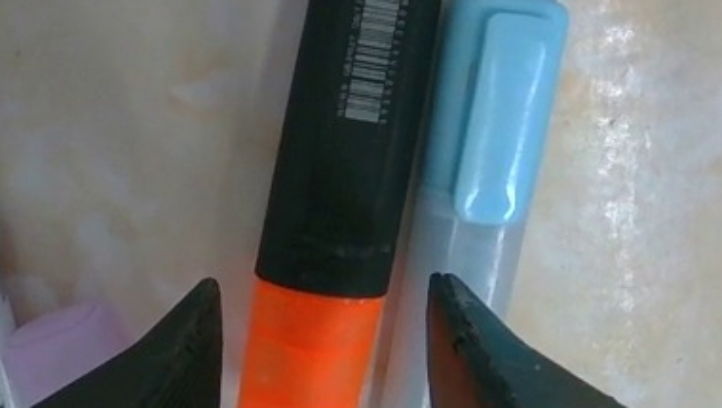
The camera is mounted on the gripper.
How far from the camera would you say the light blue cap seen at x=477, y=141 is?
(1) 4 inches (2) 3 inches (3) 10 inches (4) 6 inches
4
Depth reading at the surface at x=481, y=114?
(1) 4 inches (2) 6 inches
2
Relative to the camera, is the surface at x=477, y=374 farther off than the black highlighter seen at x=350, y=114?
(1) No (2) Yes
1
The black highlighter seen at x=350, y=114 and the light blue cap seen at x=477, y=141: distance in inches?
1 inch.
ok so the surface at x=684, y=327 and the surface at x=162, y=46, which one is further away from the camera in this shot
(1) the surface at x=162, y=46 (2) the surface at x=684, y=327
2
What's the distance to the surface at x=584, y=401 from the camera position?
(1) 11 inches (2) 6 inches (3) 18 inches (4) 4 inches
4
